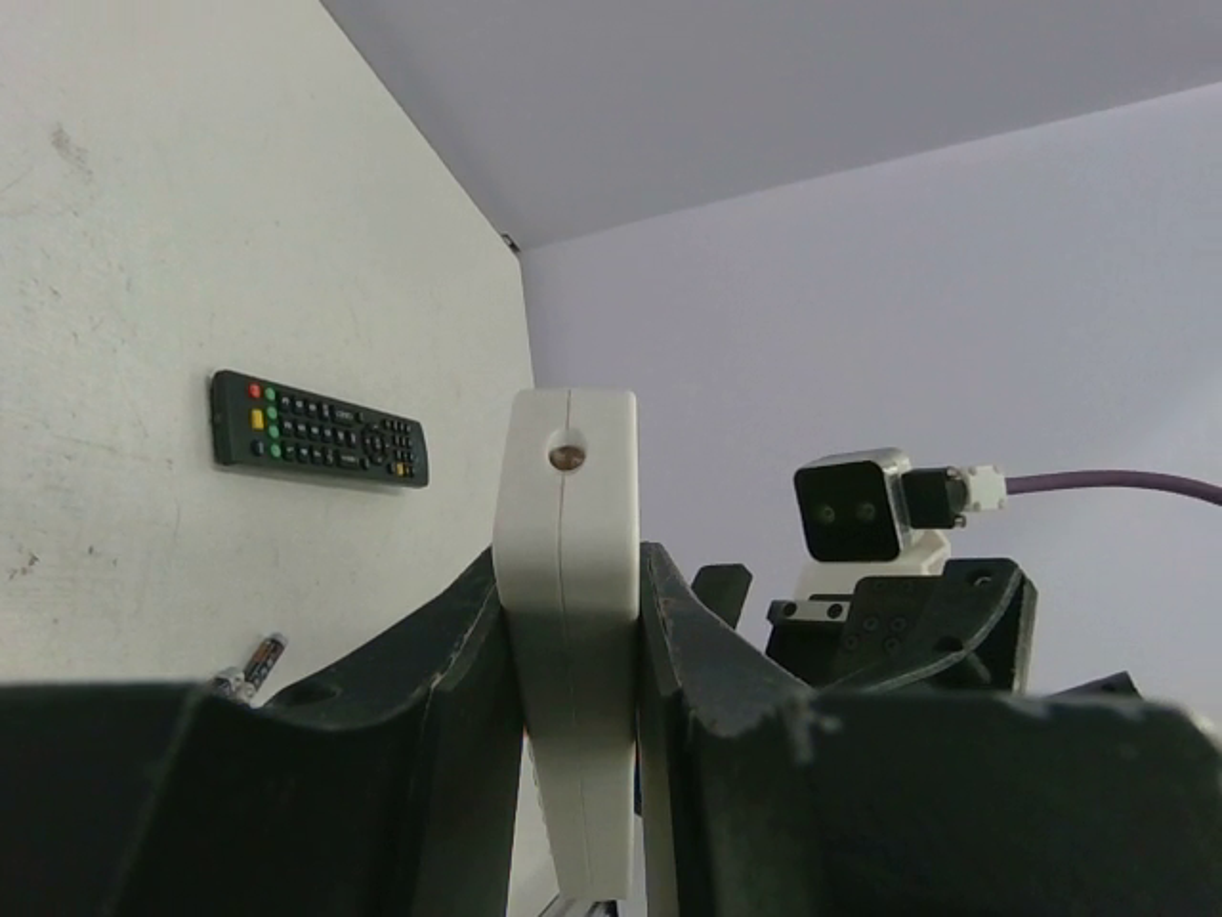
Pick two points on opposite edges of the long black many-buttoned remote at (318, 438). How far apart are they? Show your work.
Physical size: about 4.6 cm
Edge pixels: (314, 475), (323, 395)
Size in the image = sqrt((323 - 314)^2 + (475 - 395)^2) = 81 px
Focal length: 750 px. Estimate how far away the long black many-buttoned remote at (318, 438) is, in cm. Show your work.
Depth = focal length * physical size / size in the image = 750 * 4.6 / 81 = 42.6 cm
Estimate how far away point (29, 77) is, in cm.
29.6
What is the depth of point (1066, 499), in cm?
78.3
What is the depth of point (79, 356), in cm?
29.4
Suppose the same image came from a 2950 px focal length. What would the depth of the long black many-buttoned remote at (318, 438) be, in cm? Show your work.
Depth = focal length * physical size / size in the image = 2950 * 4.6 / 81 = 167.5 cm
